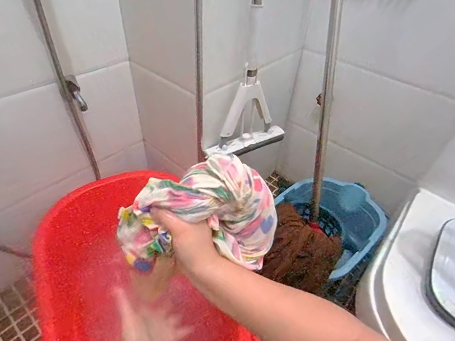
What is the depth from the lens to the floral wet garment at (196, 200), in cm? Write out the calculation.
Edges: (118, 214), (277, 214)
Real size across the view: about 22.0 cm
Size in pixels = 277 - 118 = 159 px
Focal length: about 290 px
Depth = focal length * real size / size in pixels = 290 * 22.0 / 159 = 40.1 cm
